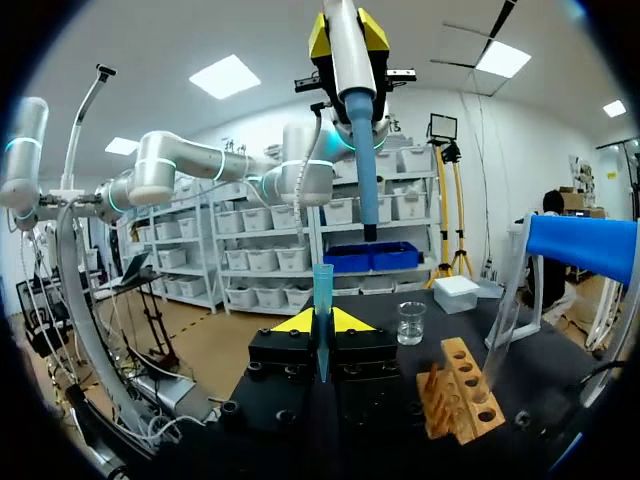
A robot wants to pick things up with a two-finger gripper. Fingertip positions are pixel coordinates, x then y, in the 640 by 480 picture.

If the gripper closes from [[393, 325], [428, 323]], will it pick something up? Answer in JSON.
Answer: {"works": true}

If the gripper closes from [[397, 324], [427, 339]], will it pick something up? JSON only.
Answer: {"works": false, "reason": "finger_hits_object"}

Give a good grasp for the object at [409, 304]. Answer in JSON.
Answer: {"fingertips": [[392, 320], [429, 319]]}

